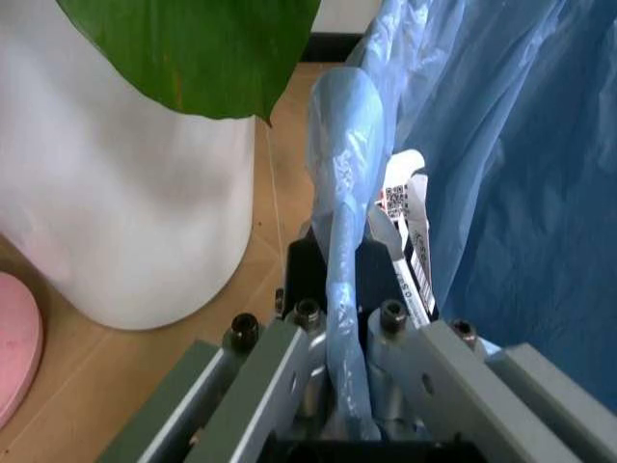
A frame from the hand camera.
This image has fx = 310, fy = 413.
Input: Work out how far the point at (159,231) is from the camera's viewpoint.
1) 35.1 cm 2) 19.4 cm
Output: 1) 35.1 cm
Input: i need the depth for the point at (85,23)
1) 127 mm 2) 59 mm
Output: 1) 127 mm
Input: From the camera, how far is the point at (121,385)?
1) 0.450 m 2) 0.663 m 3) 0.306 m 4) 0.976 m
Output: 1) 0.450 m
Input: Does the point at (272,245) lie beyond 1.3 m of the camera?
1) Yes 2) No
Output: 2) No
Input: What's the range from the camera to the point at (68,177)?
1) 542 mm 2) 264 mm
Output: 2) 264 mm
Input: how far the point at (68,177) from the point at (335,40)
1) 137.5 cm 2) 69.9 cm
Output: 2) 69.9 cm
